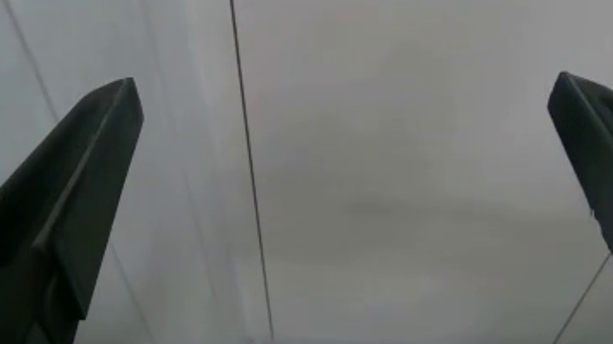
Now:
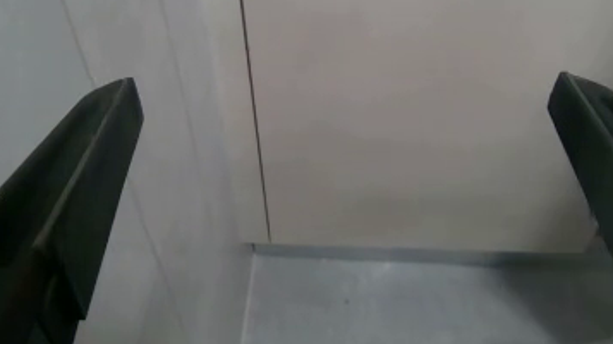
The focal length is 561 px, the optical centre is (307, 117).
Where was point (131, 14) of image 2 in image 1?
[173, 247]
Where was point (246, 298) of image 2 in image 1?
out of view
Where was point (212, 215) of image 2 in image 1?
[226, 337]
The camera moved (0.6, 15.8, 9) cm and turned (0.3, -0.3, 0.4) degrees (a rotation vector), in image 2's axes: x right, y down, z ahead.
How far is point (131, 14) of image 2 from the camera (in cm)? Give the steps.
Match in image 1: (173, 247)
Lens distortion: small
Without the rotation = (173, 247) rotated by (-0.3, 0.3, -0.4) degrees = (177, 251)
Disparity in y = 251 - 14 = 237 px
Pixels from centre = 251 - 117 = 134 px
Depth = (focal length · move down - pixels from centre · move ahead) / disparity = (561 · 15.8 - 134 · 9) / 237 = (8863.8 - 1206) / 237 = 7657.8 / 237 = 32.3 cm
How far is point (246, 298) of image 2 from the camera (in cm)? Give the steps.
Match in image 1: out of view, so can't triangulate
Depth by eye ≈ 71.5 cm
